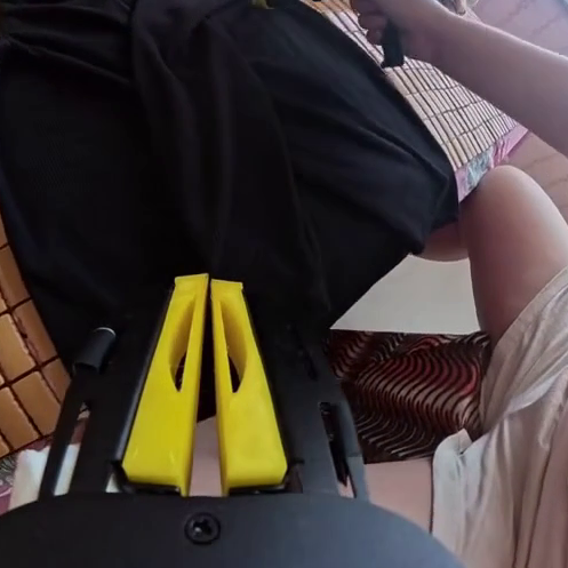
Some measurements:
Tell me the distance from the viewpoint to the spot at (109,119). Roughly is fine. Roughly 21 centimetres
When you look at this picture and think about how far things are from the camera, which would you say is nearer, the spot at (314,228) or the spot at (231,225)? The spot at (231,225)
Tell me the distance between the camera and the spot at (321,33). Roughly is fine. Roughly 35 centimetres
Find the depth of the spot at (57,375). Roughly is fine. Roughly 17 centimetres
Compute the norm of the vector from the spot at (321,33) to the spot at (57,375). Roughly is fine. Roughly 48 centimetres
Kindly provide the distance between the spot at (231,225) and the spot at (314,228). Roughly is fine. Roughly 8 centimetres
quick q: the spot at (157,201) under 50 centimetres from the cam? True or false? True
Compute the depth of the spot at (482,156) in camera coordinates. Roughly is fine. Roughly 52 centimetres
